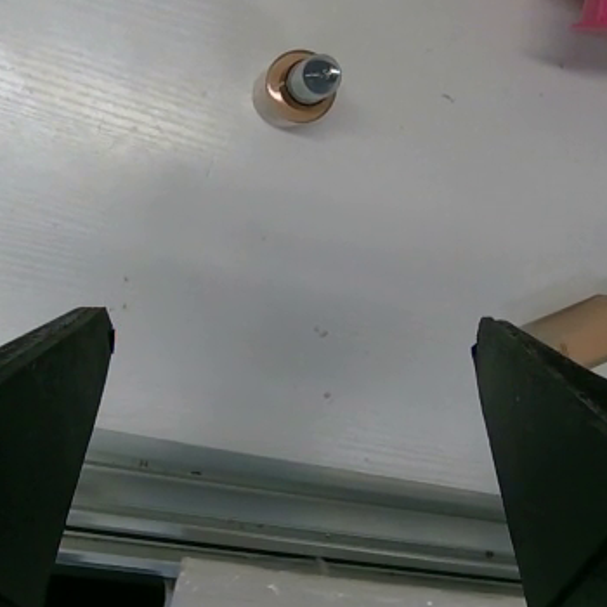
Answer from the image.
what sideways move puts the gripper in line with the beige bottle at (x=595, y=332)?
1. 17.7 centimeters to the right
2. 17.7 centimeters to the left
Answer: 1. 17.7 centimeters to the right
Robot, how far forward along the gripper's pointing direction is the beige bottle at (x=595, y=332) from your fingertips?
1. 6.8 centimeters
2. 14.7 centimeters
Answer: 2. 14.7 centimeters
